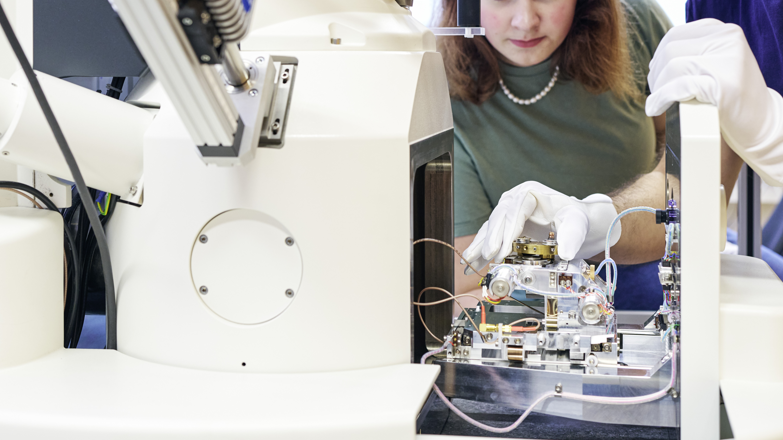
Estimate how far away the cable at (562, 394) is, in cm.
113.5
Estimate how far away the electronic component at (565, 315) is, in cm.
122.0
